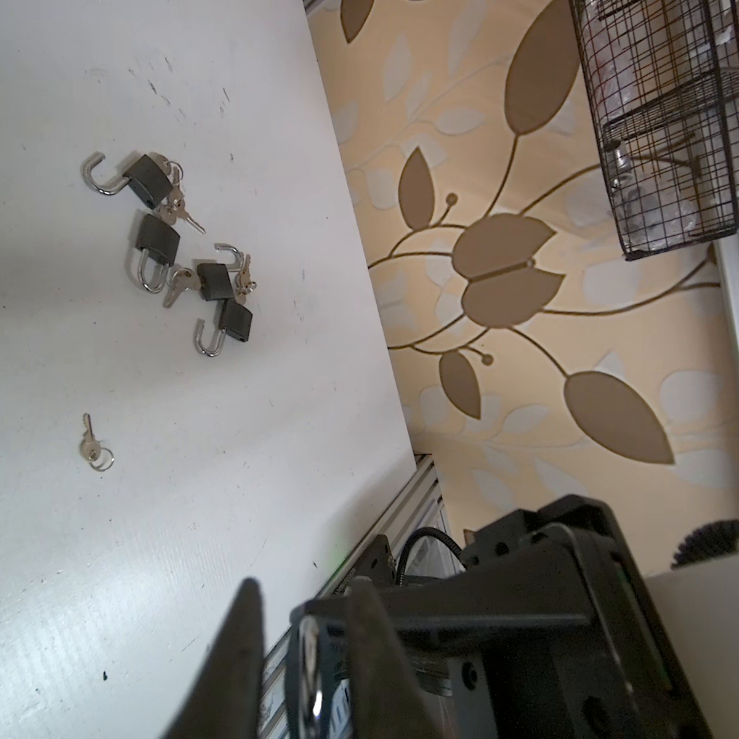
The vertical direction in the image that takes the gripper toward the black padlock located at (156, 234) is up.
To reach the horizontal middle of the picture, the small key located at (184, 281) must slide right.
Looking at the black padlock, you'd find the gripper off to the right in this shot.
